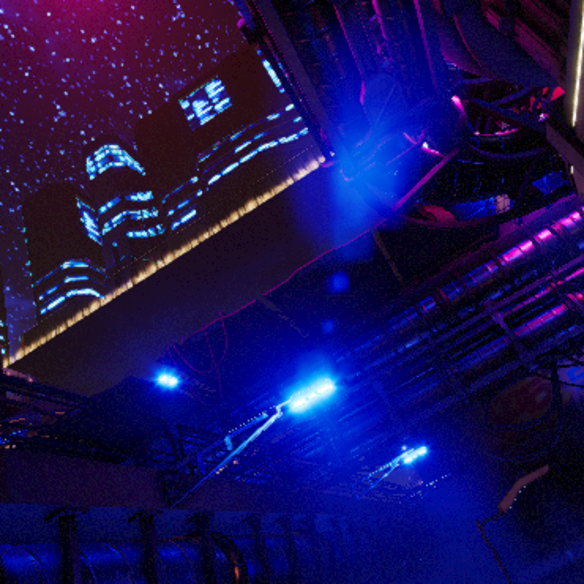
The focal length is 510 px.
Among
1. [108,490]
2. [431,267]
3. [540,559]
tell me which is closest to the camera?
[108,490]

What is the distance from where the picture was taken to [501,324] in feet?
57.2

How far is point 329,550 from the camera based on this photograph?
1346cm

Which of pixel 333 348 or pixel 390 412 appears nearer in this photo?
pixel 390 412

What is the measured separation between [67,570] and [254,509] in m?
4.94

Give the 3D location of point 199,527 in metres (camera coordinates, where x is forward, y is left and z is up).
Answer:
(8.98, 1.59, -4.20)

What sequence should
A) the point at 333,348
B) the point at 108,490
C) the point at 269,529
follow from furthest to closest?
the point at 333,348
the point at 269,529
the point at 108,490

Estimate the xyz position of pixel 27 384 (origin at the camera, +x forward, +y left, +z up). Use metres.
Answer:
(7.41, 3.68, -1.32)

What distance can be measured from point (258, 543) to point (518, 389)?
23.5 meters

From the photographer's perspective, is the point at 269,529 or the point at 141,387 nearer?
the point at 269,529

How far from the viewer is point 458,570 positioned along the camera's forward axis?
80.7 feet

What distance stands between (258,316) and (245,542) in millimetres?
8522

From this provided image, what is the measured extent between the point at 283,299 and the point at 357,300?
333 cm

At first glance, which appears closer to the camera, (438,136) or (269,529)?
(438,136)

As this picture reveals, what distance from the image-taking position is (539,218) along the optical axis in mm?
18460

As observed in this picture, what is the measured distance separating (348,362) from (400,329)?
2413mm

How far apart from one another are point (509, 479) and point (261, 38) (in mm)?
25170

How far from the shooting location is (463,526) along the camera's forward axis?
25573 mm

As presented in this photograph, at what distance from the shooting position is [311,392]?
26.0ft

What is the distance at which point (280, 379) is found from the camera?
21.3 meters

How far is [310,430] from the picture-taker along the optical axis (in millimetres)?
20003

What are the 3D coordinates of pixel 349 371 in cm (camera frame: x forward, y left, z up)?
(1957, -233, -316)

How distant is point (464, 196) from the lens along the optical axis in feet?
42.3
